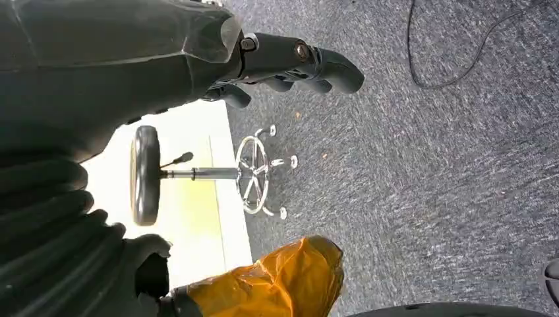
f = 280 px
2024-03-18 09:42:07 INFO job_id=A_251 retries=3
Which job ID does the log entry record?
The log entry records the job ID A_251.

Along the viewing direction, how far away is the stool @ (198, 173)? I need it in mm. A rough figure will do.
850 millimetres

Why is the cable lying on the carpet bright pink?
It's not pink; it's black.

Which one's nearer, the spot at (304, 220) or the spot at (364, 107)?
The spot at (364, 107)

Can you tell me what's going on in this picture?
A black robotic hand and arm hang over a grey carpet, with a round-seated stool on a pale panel and a shiny orange covering nearby.

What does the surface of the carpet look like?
Speckled grey

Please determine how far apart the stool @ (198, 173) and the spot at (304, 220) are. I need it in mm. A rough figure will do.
344 millimetres

